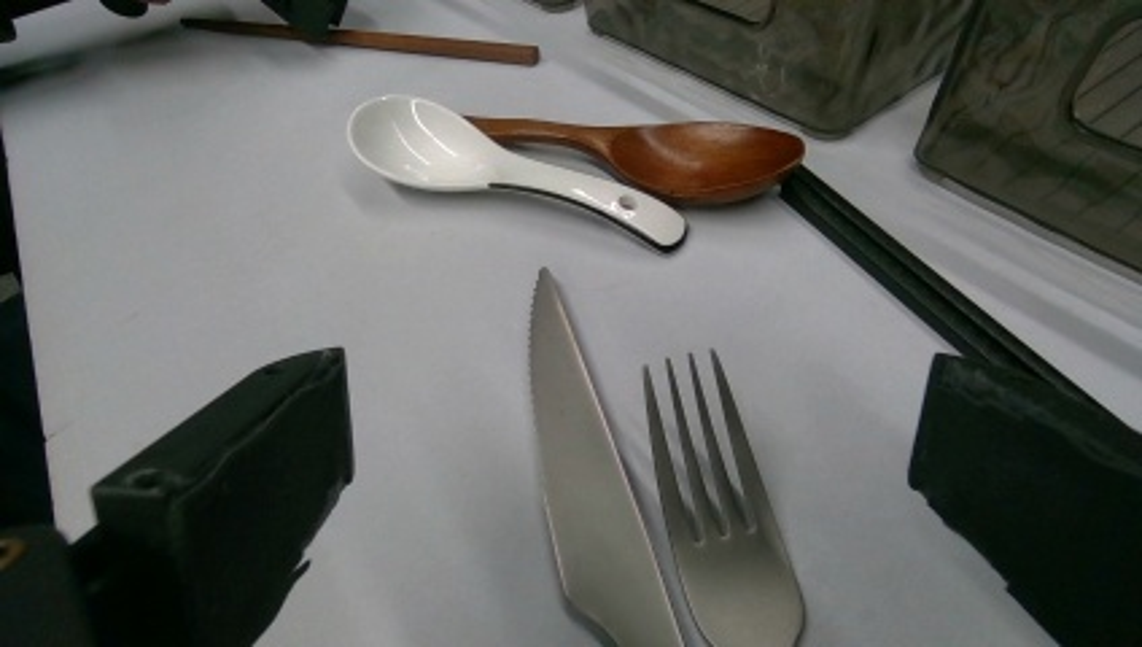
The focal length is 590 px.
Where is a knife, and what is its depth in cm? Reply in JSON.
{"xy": [604, 556], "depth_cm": 12.7}
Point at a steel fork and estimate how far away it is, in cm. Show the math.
Pixel: (736, 570)
Edges: (669, 523), (763, 490)
Span in the image = sqrt((763 - 669)**2 + (523 - 490)**2) = 100 px
True span ~ 2.3 cm
Distance = focal length * true span / span in the image = 590 * 2.3 / 100 = 13.6 cm
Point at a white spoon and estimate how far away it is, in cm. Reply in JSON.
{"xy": [413, 141], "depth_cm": 22.4}
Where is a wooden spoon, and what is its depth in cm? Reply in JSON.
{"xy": [698, 163], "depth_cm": 19.2}
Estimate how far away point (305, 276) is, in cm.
20.3
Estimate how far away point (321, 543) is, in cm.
14.0
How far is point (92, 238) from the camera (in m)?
0.23
